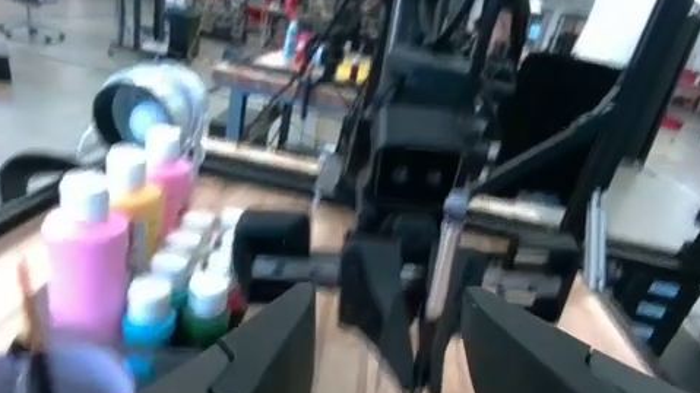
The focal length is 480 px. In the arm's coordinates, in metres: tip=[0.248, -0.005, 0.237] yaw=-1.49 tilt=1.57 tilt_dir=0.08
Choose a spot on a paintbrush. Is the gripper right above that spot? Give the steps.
Paintbrush: pixel (40, 387)
Going straight down, the gripper lands: below the image
Offset right in the image ≈ -0.128 m
Offset up in the image ≈ 0.080 m
Image right, in the arm's axes = (cos(yaw), sin(yaw)) = (cos(-1.49), sin(-1.49)) = (0.081, -0.997)
Image up, in the arm's axes = (-sin(yaw), cos(yaw)) = (0.997, 0.081)
Move = offset right × image right + offset up × image up = -0.128 × (0.081, -0.997) + 0.080 × (0.997, 0.081) = (0.069, 0.134) m
Goal = tip + move = (0.248, -0.005) + (0.069, 0.134) = (0.317, 0.129) m
Distance to move = √(0.069² + 0.134²) = 0.151 m
Lined up (within 0.02 m)? 0.151 ≥ 0.02, so no
